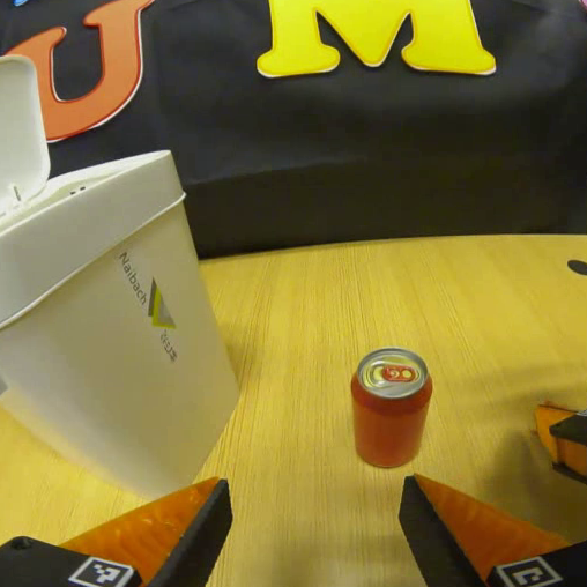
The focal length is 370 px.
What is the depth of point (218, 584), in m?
0.227
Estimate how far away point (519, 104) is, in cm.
41.3
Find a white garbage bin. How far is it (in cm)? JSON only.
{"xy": [52, 282], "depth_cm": 14.9}
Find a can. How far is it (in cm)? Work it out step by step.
Position in the image: (391, 380)
Edge pixels: (354, 407), (428, 407)
Apparent size = 428 - 354 = 74 px
Actual size ≈ 5.4 cm
Distance = focal length × actual size / apparent size = 370 × 5.4 / 74 = 27.0 cm
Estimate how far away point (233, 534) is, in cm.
26.6
